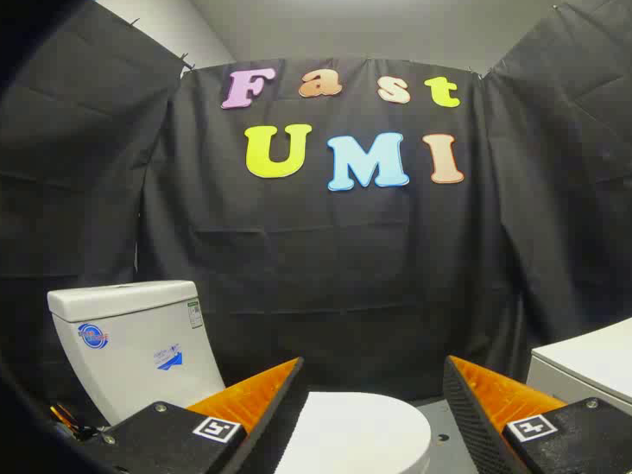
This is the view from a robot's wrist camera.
point (540, 208) or point (410, 47) in front: point (540, 208)
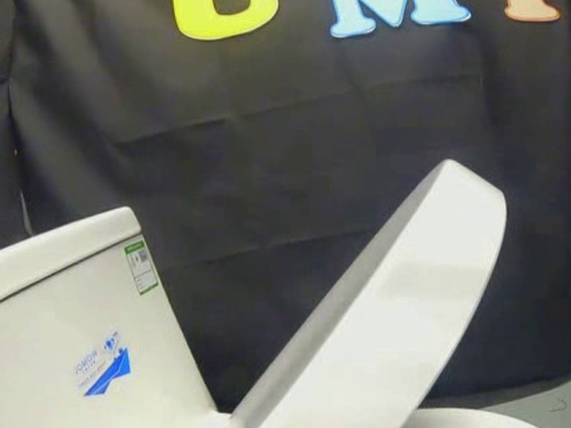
the tank @ (32, 349) or point (328, 119) in front: tank @ (32, 349)
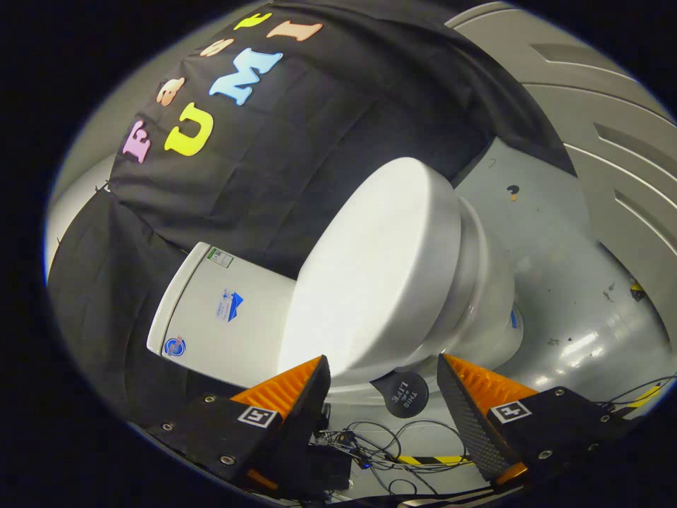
point (257, 404) or point (568, 241) in front: point (257, 404)
